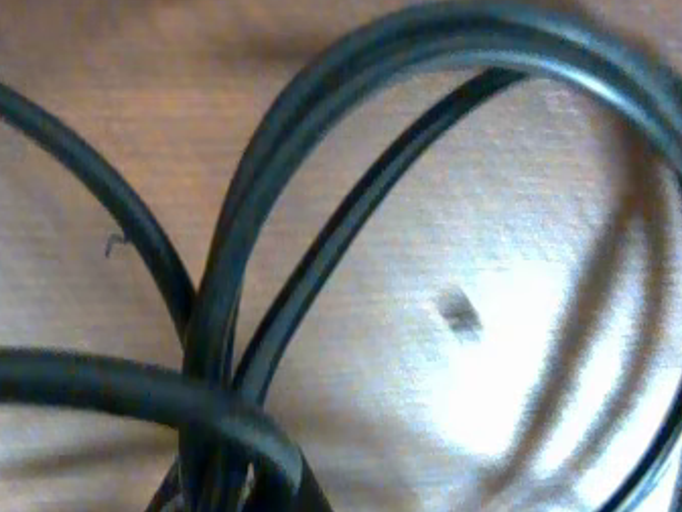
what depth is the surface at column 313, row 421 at 10.8 centimeters.
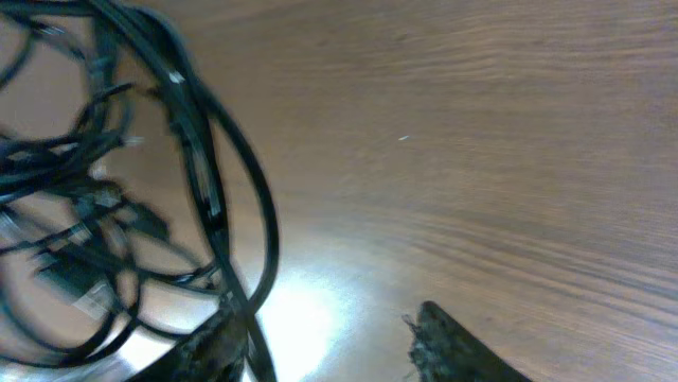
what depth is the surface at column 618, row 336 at 24.4 centimeters.
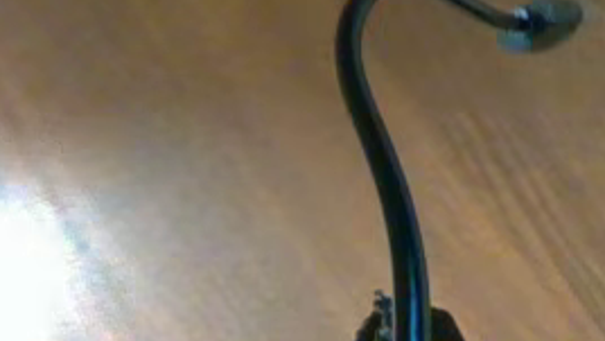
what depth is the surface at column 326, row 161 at 41.9 centimeters.
